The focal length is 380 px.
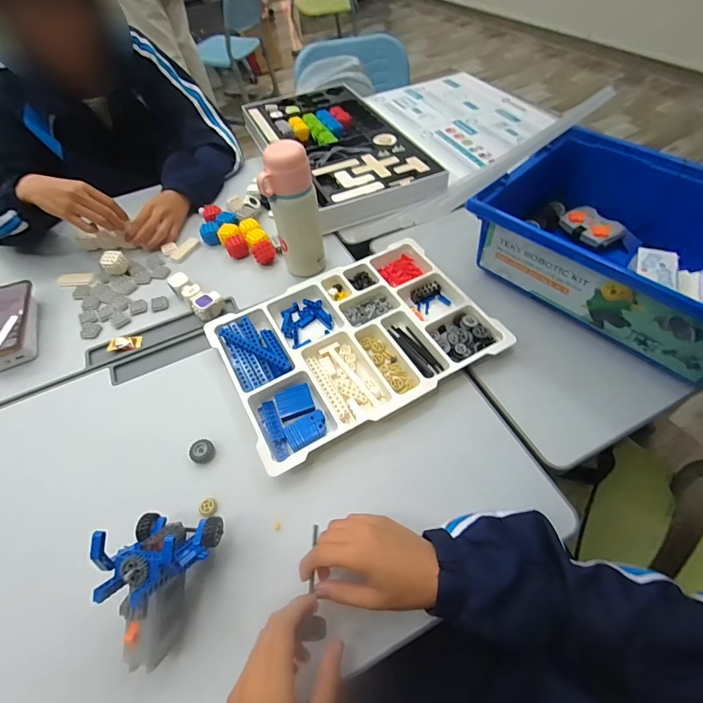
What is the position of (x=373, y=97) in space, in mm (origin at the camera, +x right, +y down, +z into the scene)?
(63, -711, 1066)

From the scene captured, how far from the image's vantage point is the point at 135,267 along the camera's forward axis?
700 millimetres

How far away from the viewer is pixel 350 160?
2.651 ft

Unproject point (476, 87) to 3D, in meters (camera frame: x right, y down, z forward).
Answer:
(0.353, -0.743, 1.072)

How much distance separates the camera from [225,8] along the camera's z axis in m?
1.813

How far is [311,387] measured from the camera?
1.704 ft

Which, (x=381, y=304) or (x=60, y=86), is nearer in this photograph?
(x=381, y=304)

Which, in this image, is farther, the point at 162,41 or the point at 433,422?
the point at 162,41

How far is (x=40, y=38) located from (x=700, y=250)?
4.242 ft

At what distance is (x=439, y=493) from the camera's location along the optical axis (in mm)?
477

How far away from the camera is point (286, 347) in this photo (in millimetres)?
553

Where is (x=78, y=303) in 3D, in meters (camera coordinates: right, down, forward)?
(-0.468, -0.082, 0.651)

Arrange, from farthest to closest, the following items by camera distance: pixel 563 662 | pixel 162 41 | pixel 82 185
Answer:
pixel 162 41 → pixel 82 185 → pixel 563 662

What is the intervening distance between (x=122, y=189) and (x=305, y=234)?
23.80 inches

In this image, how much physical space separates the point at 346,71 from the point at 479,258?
788 millimetres

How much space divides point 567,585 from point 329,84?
1.208m

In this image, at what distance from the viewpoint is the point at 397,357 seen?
1.782 feet

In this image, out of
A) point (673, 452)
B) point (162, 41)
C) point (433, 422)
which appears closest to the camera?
point (433, 422)

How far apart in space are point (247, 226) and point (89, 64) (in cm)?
49.5

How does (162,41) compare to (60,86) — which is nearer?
(60,86)

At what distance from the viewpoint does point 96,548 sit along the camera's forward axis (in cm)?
32.9

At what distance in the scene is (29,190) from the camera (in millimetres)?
608

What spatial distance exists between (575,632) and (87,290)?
815mm
